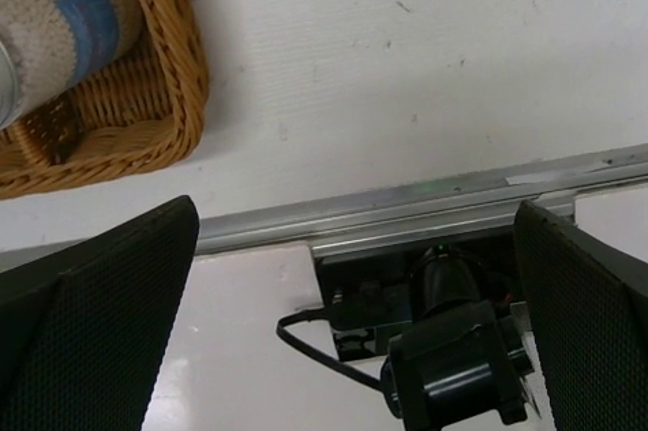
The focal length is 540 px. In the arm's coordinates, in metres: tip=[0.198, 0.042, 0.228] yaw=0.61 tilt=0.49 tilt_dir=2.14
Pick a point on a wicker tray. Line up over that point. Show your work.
Wicker tray: pixel (133, 119)
Spot straight below the gripper: (361, 46)
Gap right in the image ≈ -0.153 m
Gap up in the image ≈ -0.047 m
Image right, in the arm's axes = (cos(yaw), sin(yaw)) = (cos(0.61), sin(0.61)) = (0.820, 0.573)
Image up, in the arm's axes = (-sin(yaw), cos(yaw)) = (-0.573, 0.820)
Move = gap right × image right + gap up × image up = -0.153 × (0.820, 0.573) + (-0.047) × (-0.573, 0.820) = (-0.099, -0.126) m
New position = tip + move = (0.198, 0.042) + (-0.099, -0.126) = (0.099, -0.084) m
Length of the move = √((-0.099)² + (-0.126)²) = 0.160 m
Lined up before moving (within 0.02 m)? 0.160 ≥ 0.02, so no
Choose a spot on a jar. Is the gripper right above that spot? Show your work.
Jar: pixel (23, 37)
Spot straight below the gripper: (361, 46)
Gap right in the image ≈ -0.135 m
Gap up in the image ≈ 0.032 m
Image right, in the arm's axes = (cos(yaw), sin(yaw)) = (cos(0.61), sin(0.61)) = (0.820, 0.573)
Image up, in the arm's axes = (-sin(yaw), cos(yaw)) = (-0.573, 0.820)
Move = gap right × image right + gap up × image up = -0.135 × (0.820, 0.573) + 0.032 × (-0.573, 0.820) = (-0.129, -0.051) m
New position = tip + move = (0.198, 0.042) + (-0.129, -0.051) = (0.069, -0.009) m
Length of the move = √((-0.129)² + (-0.051)²) = 0.139 m
Lined up (within 0.02 m)? 0.139 ≥ 0.02, so no
